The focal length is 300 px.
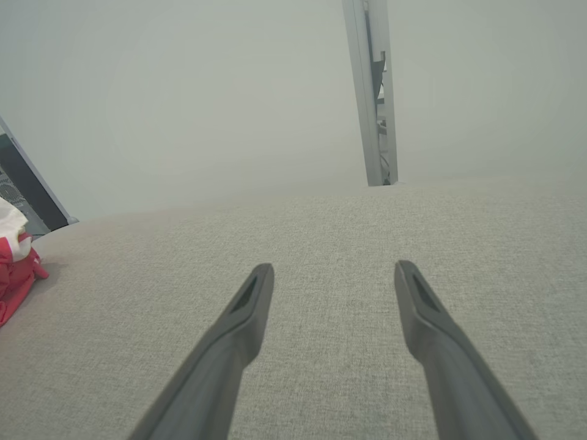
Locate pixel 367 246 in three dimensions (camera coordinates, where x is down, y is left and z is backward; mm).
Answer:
(23, -65, -260)

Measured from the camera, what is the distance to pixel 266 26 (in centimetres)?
59.3

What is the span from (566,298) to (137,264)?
0.38 m

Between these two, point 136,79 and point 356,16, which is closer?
point 356,16

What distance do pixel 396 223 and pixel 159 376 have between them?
0.746 feet

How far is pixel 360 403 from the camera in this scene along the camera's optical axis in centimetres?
14.5

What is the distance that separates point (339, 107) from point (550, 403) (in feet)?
1.96

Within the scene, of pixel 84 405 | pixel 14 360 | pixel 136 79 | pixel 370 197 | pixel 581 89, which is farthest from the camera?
pixel 136 79

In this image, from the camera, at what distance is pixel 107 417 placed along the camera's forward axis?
18.4cm

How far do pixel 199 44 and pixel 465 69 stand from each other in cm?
50.8

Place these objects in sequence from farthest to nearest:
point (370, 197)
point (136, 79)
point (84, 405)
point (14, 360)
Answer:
point (136, 79) > point (370, 197) > point (14, 360) > point (84, 405)

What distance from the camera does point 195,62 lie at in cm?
66.7

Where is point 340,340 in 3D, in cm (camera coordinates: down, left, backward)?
(7.5, -2.9, -18.1)

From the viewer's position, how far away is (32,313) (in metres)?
0.31

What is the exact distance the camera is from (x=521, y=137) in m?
0.54

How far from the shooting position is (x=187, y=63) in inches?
26.46

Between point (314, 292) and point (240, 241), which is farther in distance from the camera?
point (240, 241)

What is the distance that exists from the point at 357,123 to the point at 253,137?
236mm

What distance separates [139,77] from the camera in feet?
2.35

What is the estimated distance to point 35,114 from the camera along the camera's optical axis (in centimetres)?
85.7

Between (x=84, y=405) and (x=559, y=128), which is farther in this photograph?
(x=559, y=128)

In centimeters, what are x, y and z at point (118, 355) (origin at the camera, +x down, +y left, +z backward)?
(9.8, 12.6, -22.4)

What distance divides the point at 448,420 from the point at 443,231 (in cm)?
22.2
